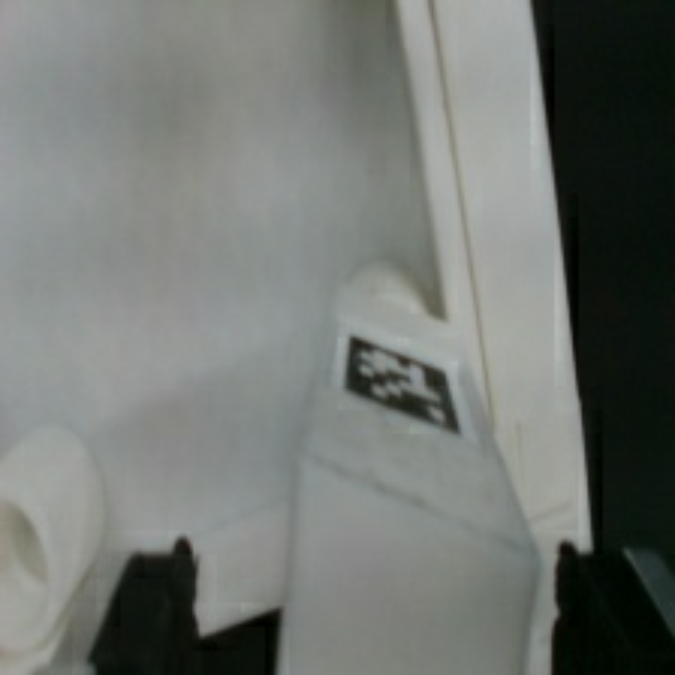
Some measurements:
Prompt: In terms of depth, which comes first from the camera: the spot at (483, 308) or the spot at (125, 549)?
Response: the spot at (483, 308)

Prompt: From this vantage point, how far off is the spot at (411, 212), in millimeters?
Response: 145 mm

Prompt: Distance between the spot at (125, 549) and the spot at (610, 465) please
(Unit: millimeters)
Response: 163 mm

Prompt: What distance separates the spot at (197, 444) from the spot at (483, 308), in millimeters?
Response: 97 mm

Prompt: Where along the depth axis is the spot at (610, 465), counting from the camera, in millimeters?
Response: 152 mm

Prompt: For my depth test, please say which of the spot at (197, 444) and the spot at (549, 97) is the farther object.
Response: the spot at (197, 444)

Prompt: From where this photo was taken, how far away is the spot at (125, 293), in millimeters?
Response: 155 mm

